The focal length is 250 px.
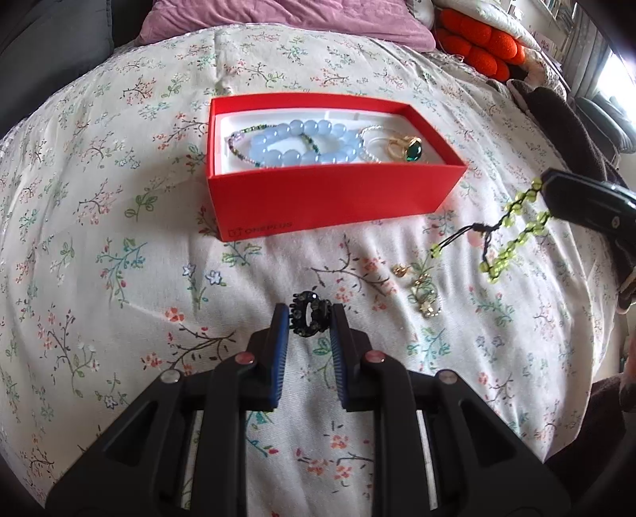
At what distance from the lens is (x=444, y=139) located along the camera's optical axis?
16.3cm

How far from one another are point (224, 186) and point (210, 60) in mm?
278

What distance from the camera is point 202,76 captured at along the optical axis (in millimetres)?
237

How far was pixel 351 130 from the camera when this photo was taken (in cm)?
16.6

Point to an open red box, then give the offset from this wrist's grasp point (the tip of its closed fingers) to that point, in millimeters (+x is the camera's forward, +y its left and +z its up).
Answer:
(329, 198), offset (13, -13, 66)

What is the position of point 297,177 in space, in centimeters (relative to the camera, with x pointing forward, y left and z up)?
(12.1, 0.5, 3.7)

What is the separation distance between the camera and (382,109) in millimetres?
191

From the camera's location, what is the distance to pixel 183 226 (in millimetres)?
147

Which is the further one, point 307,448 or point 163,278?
point 163,278

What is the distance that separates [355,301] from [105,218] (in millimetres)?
194

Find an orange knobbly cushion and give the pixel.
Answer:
[481, 47]

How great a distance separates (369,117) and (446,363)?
20.4 cm

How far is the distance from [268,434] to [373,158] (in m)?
0.184

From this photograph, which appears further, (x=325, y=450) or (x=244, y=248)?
(x=244, y=248)

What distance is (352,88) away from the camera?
27.7 centimetres

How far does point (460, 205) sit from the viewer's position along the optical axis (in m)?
0.198

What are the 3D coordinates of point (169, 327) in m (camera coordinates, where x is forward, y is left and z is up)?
(0.117, 0.078, -0.044)

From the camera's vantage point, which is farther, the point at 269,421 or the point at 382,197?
the point at 382,197

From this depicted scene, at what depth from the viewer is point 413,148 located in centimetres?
16.2
